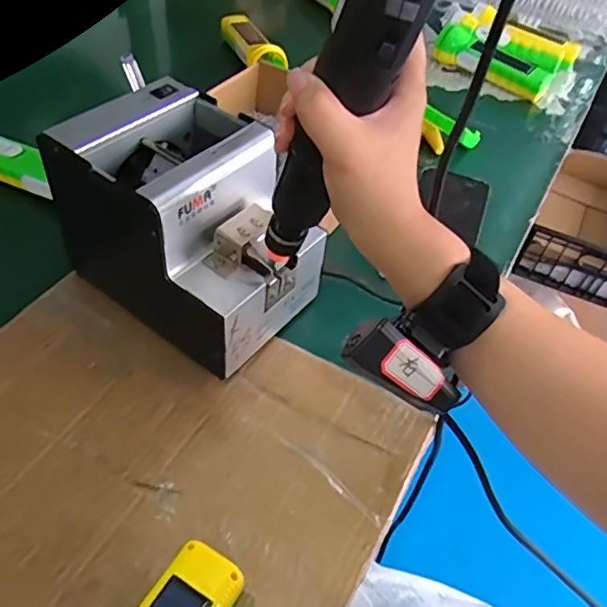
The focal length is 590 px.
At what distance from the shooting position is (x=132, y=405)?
44.2cm

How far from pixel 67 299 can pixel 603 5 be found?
1.031 m

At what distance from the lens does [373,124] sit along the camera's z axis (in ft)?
0.974

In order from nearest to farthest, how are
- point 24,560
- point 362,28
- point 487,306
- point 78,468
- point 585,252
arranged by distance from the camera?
1. point 362,28
2. point 487,306
3. point 24,560
4. point 78,468
5. point 585,252

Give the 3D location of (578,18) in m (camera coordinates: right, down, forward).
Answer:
(0.466, -0.484, 0.994)

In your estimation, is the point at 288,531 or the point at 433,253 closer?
the point at 433,253

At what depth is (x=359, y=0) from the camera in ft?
0.821

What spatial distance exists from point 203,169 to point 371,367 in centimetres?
18.4

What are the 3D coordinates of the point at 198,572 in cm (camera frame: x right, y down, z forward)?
(-6.0, 15.5, 33.7)

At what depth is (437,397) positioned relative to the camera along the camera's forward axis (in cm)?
34.6

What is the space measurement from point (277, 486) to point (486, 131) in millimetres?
520

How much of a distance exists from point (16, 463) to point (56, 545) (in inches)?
2.58

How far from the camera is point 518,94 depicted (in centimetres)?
78.1

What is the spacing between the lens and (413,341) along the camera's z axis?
0.338 meters

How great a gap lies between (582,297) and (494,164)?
60.6 centimetres

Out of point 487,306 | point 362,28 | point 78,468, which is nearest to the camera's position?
point 362,28

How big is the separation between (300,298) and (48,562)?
0.262 m

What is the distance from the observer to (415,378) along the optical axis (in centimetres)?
34.0

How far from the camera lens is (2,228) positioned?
1.078m

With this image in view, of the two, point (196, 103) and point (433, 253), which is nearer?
point (433, 253)

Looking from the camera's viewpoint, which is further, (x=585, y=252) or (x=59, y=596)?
(x=585, y=252)

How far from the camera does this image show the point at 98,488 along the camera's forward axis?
0.395 metres

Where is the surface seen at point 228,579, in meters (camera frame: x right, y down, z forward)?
(-0.043, 0.159, 0.338)
